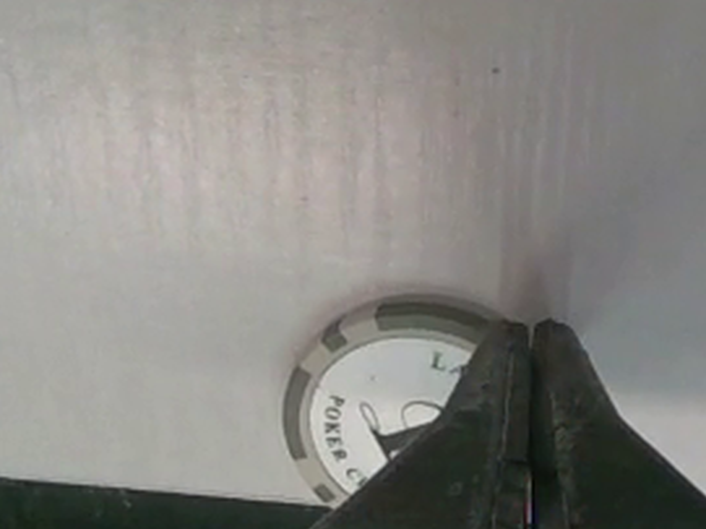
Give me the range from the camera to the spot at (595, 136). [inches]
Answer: around 5.4 inches
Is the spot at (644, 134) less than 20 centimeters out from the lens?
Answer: yes
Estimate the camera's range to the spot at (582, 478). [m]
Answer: around 0.090 meters
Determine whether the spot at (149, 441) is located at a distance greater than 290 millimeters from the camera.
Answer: no
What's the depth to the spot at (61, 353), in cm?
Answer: around 17.2 centimeters
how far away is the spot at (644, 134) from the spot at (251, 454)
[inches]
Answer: around 3.0 inches
